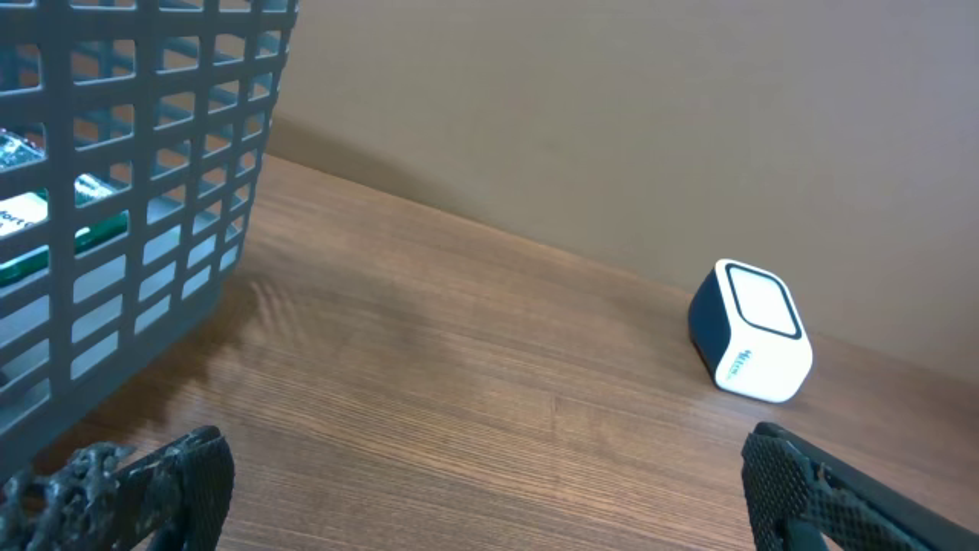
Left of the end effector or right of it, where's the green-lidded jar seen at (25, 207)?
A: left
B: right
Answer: A: left
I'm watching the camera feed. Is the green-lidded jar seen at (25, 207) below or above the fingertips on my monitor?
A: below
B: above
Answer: B: above
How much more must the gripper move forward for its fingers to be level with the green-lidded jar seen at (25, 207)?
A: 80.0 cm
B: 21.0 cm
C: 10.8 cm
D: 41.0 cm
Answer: B: 21.0 cm
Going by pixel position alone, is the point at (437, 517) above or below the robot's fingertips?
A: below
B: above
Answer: A: below
